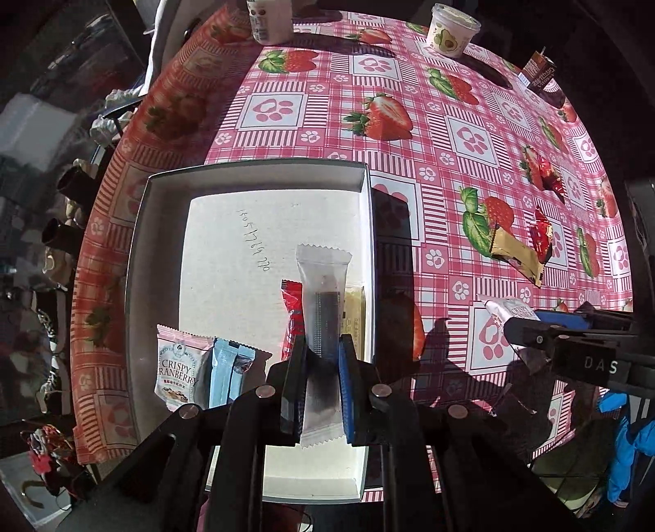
Input: What's the camera depth reading for pixel x=310, y=69?
Output: 25.1 centimeters.
Input: Given pixel x=387, y=421 and pixel x=192, y=239, return the one closer to the camera.
Output: Pixel x=387, y=421.
Input: Distance from camera: which is greater, pixel x=266, y=180 or the tablecloth seen at x=471, y=135?
Output: The tablecloth seen at x=471, y=135.
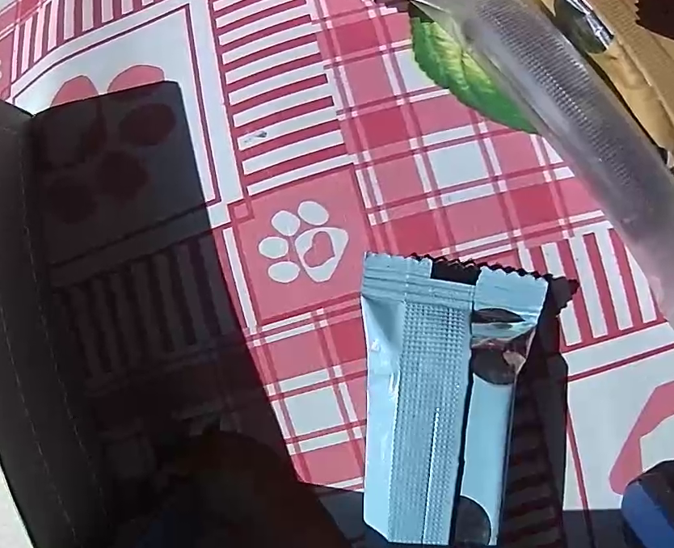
Input: What's the camera depth reading for pixel x=587, y=253?
Output: 14.4 centimeters.
